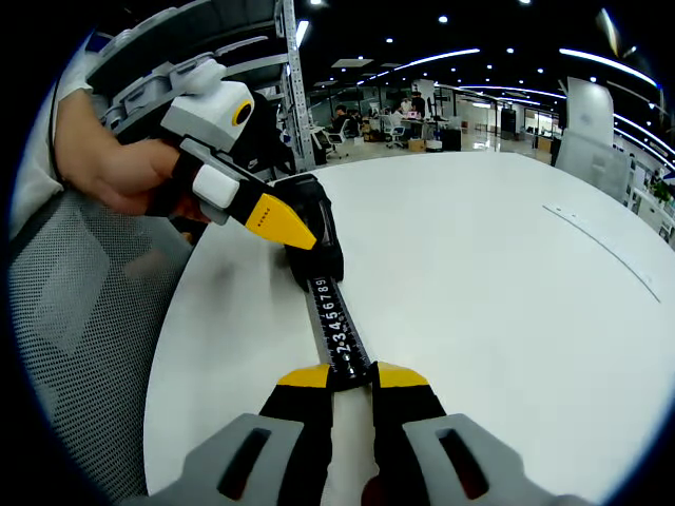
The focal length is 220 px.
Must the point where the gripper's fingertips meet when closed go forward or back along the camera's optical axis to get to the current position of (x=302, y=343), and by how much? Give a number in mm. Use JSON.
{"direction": "forward", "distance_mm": 23}

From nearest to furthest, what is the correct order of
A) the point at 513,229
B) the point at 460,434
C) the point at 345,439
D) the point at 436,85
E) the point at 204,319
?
the point at 460,434
the point at 345,439
the point at 204,319
the point at 513,229
the point at 436,85

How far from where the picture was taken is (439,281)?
0.593 feet

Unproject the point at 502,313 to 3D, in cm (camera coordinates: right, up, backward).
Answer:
(12.2, -4.3, -14.1)

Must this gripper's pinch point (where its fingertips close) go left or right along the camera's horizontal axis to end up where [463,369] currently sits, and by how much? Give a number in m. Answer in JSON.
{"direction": "right", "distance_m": 0.070}

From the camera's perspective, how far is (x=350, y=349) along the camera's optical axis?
122mm

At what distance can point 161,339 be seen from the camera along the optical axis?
0.500 ft

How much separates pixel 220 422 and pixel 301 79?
3.611ft

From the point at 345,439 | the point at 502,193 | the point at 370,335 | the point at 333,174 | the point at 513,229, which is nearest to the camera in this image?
the point at 345,439

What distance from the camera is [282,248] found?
0.257m

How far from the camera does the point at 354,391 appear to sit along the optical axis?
4.40 inches

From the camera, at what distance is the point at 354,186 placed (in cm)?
40.7

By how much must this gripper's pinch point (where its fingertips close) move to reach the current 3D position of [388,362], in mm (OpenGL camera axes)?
(23, -4, -4)

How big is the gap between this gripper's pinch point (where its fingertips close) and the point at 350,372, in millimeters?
15

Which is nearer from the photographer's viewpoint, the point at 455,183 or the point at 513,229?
the point at 513,229

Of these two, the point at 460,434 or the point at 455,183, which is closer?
the point at 460,434

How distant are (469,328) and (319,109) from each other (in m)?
5.994

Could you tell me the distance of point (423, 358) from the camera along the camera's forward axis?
12.7cm

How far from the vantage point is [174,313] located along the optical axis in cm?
18.2

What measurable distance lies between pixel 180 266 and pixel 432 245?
13.22 inches

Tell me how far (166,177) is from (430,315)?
0.230 m

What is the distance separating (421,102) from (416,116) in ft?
1.407

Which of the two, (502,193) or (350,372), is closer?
(350,372)

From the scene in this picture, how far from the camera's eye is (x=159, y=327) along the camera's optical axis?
181 mm

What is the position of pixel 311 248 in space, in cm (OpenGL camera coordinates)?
(-2.7, 0.8, -17.3)

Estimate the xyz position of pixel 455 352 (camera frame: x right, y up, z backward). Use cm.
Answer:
(7.1, -6.2, -12.6)

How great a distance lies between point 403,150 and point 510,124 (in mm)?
3448
